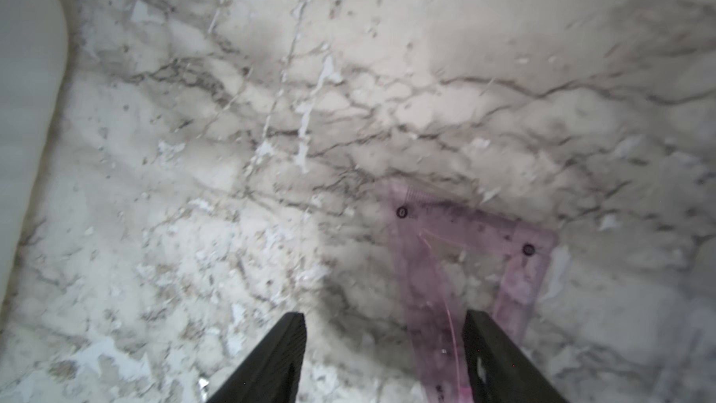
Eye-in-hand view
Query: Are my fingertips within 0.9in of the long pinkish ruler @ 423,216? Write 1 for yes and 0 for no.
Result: 0
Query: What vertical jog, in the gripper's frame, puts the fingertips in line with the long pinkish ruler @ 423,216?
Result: 1.2in up
